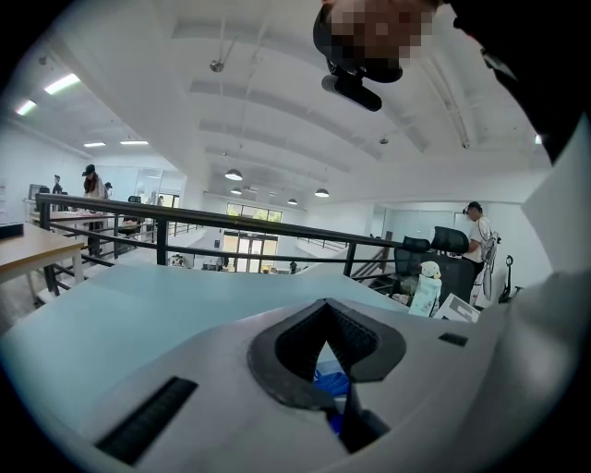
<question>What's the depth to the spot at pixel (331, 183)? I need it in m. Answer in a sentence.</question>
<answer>The depth of the spot at pixel (331, 183) is 6.02 meters.</answer>
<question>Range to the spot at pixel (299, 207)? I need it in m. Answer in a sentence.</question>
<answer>The range from the camera to the spot at pixel (299, 207) is 7.09 meters.</answer>
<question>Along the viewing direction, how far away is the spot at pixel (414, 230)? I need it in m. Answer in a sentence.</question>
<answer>The spot at pixel (414, 230) appears at a camera distance of 4.16 meters.</answer>
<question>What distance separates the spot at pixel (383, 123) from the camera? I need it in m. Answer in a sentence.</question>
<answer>From the lens, the spot at pixel (383, 123) is about 2.46 meters away.</answer>
